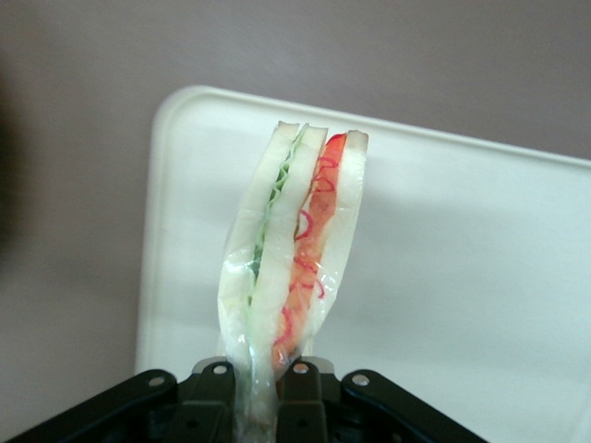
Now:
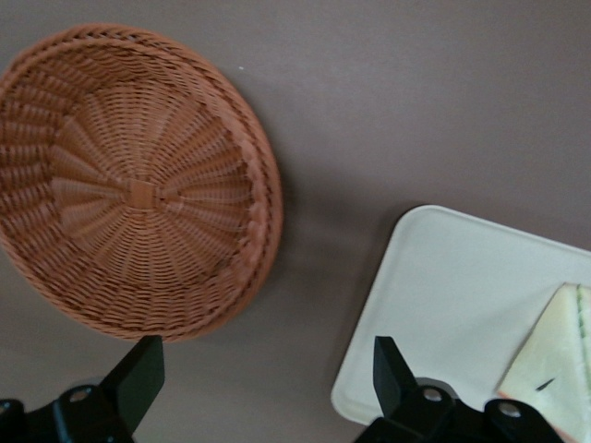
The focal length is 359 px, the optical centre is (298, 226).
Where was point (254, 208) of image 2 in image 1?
out of view
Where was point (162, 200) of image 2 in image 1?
out of view
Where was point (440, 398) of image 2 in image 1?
on the gripper
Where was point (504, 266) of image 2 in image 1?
hidden
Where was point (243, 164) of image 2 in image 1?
out of view
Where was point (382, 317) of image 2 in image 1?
[185, 271]
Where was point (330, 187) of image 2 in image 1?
[66, 89]
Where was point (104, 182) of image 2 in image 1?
out of view
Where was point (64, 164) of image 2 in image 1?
out of view
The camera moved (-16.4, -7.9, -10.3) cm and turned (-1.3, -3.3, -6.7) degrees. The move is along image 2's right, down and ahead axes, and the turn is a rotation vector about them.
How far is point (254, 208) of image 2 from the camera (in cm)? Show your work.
In image 1: out of view, so can't triangulate
Estimated depth ≈ 33.8 cm
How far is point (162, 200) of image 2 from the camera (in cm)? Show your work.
In image 1: out of view, so can't triangulate
Estimated depth ≈ 36.5 cm
